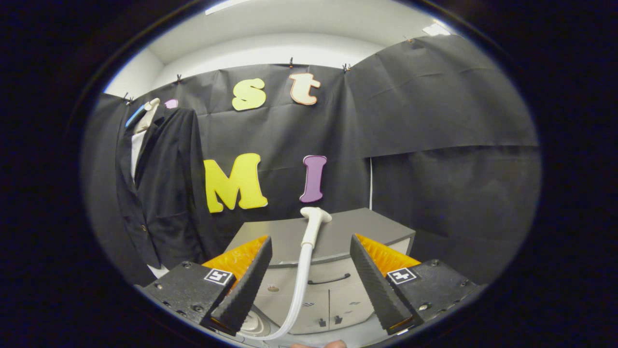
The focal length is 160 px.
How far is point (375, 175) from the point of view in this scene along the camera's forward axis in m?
0.826

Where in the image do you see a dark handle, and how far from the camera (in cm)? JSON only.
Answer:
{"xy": [331, 281], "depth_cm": 31.1}

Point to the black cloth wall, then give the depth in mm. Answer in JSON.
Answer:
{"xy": [435, 121], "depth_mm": 445}

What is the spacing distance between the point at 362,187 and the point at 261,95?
83.2 cm

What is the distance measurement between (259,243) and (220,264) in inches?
1.99

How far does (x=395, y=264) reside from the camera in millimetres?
84

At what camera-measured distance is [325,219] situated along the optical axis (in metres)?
0.528

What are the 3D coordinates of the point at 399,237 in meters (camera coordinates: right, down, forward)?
(0.235, 0.192, 0.349)

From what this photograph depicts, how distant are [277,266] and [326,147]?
0.715 meters

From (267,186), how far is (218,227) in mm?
397

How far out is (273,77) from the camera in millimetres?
731

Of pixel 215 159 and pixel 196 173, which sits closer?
pixel 196 173

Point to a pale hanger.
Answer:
(147, 114)

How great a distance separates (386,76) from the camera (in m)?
0.579

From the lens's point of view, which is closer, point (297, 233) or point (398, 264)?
point (398, 264)

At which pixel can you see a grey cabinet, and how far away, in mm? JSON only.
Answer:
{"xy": [337, 237], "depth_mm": 414}

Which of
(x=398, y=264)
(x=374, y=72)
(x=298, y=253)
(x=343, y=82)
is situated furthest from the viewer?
(x=343, y=82)

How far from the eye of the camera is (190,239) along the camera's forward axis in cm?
29.3

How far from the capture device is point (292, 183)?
82.5cm

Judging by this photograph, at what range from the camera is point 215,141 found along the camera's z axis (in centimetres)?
67.3

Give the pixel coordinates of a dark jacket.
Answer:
(161, 193)

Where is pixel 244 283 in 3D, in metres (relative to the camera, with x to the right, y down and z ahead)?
(-0.042, 0.075, 0.064)
